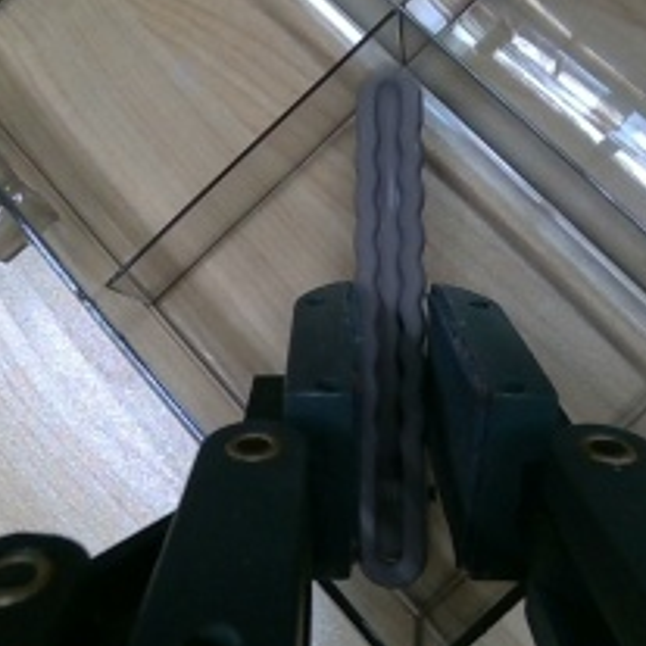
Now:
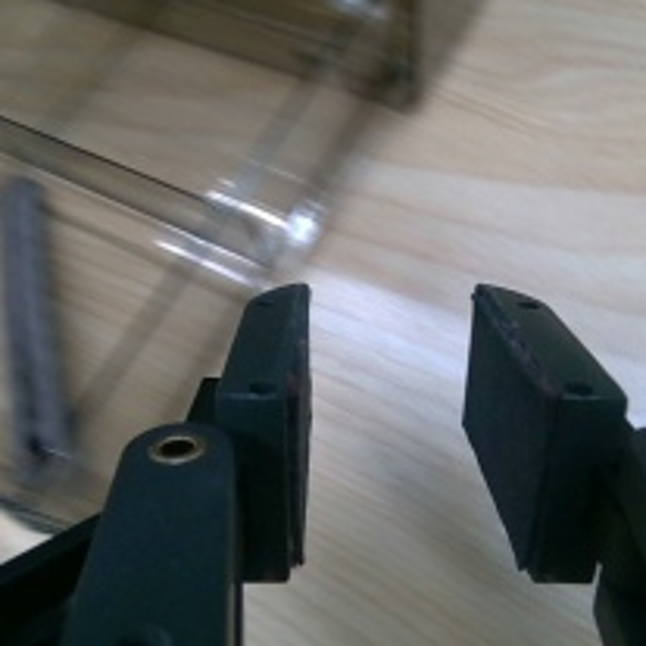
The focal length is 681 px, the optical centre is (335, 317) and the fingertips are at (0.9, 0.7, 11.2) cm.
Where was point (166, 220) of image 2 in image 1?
[563, 212]
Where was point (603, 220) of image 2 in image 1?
out of view
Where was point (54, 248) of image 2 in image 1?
[426, 211]
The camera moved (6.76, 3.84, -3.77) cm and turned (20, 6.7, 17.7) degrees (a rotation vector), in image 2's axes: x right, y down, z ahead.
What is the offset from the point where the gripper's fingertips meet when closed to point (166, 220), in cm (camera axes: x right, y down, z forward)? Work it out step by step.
Match in image 1: (563, 212)
Lens distortion: small
Without the rotation = (563, 212) rotated by (-20, -6.7, -17.7) degrees = (472, 398)
Parallax in x = 472 − 166 = 306 px
Pixels from centre = 472 − 335 = 137 px
Depth = (focal length × move right − pixels from centre × move ahead) ÷ parallax = (681 × 6.76 − 137 × (-3.77)) ÷ 306 = (4603.56 − (-516.49)) ÷ 306 = 5120.05 ÷ 306 = 16.7 cm
Right of the camera = (x − centre x) × depth ÷ focal length = (166 − 335) × 16.7 ÷ 681 = -4.1 cm
Down from the camera = (y − centre y) × depth ÷ focal length = (220 − 317) × 16.7 ÷ 681 = -2.4 cm
From the fingertips = (right, down, depth) − fingertips = (-4.1, -2.4, 16.7) − (0.9, 0.7, 11.2) = (-5.0, -3.1, 5.5) cm
Would the fingertips close on that exact spot? no
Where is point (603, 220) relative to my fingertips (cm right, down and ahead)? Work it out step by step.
Match in image 1: out of view, so can't triangulate
Estimated depth ≈ 14.8 cm
Right of the camera = (x − centre x) × depth ÷ focal length = (603 − 335) × 14.8 ÷ 681 = 5.8 cm
Down from the camera = (y − centre y) × depth ÷ focal length = (220 − 317) × 14.8 ÷ 681 = -2.1 cm
From the fingertips = (right, down, depth) − fingertips = (5.8, -2.1, 14.8) − (0.9, 0.7, 11.2) = (4.9, -2.8, 3.6) cm
Would the fingertips close on that exact spot? no
